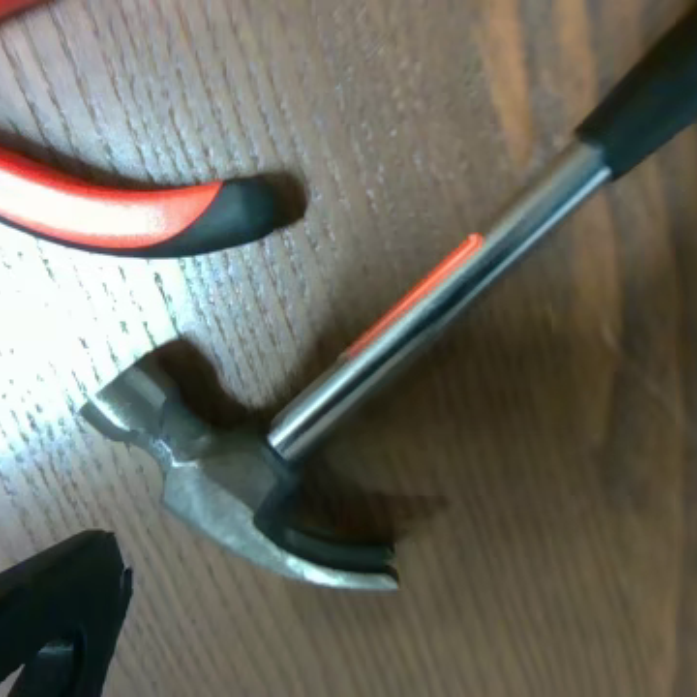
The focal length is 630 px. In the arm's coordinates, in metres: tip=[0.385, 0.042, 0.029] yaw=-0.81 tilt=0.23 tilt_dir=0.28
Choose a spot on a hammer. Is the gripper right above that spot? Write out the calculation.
Hammer: at (231, 467)
Spot straight below the gripper: (408, 461)
Offset right in the picture ≈ -0.034 m
Offset up in the picture ≈ 0.005 m
Picture right, in the arm's axes = (cos(yaw), sin(yaw)) = (cos(-0.81), sin(-0.81)) = (0.689, -0.724)
Picture up, in the arm's axes = (-sin(yaw), cos(yaw)) = (0.724, 0.689)
Move = offset right * picture right + offset up * picture up = -0.034 * (0.689, -0.724) + 0.005 * (0.724, 0.689) = (-0.020, 0.028) m
Goal = tip + move = (0.385, 0.042) + (-0.020, 0.028) = (0.365, 0.070) m
Distance to move = sqrt((-0.020)^2 + 0.028^2) = 0.034 m
Lined up (within 0.02 m)? 0.034 >= 0.02, so no
